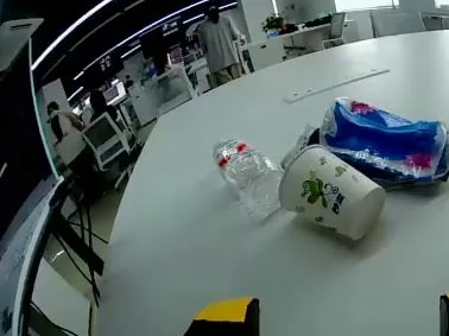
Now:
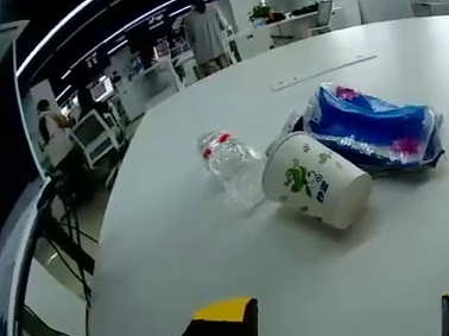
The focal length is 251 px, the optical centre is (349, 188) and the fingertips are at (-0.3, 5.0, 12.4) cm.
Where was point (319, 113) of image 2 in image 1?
[335, 127]
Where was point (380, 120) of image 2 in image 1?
[394, 135]
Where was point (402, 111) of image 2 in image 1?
[415, 126]
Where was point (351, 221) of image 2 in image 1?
[364, 232]
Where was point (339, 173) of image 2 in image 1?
[354, 186]
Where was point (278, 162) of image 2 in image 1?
[295, 173]
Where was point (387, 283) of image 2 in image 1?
[397, 292]
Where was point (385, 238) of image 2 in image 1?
[396, 249]
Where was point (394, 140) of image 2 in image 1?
[408, 155]
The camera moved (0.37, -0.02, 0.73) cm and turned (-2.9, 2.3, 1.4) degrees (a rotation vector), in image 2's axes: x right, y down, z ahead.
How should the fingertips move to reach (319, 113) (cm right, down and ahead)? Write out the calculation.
Match in image 1: (335, 127)
Lens distortion: small
Corrected for the turn = (335, 127) rotated by (2.9, -2.3, -1.4) degrees = (323, 114)
Shift in x = 323 − 319 = 4 px, too small to triangulate
Depth by eye ≈ 27.4 cm
Right of the camera ≈ -3.4 cm
Down from the camera ≈ -8.4 cm
From the fingertips = (right, down, depth) − fingertips = (-3.4, -8.4, 27.4) − (-0.3, 5.0, 12.4) = (-3.1, -13.4, 15.0) cm
Is that point where the fingertips would close? no
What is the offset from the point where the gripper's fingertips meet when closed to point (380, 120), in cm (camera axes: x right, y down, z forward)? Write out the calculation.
Match in image 1: (394, 135)
Lens distortion: small
Corrected for the turn = (394, 135) rotated by (2.9, -2.3, -1.4) degrees = (383, 121)
Shift in x = 383 − 380 = 3 px, too small to triangulate
Depth by eye ≈ 26.5 cm
Right of the camera ≈ 3.4 cm
Down from the camera ≈ -7.4 cm
From the fingertips = (right, down, depth) − fingertips = (3.4, -7.4, 26.5) − (-0.3, 5.0, 12.4) = (3.7, -12.4, 14.1) cm
Is that point where the fingertips would close? no
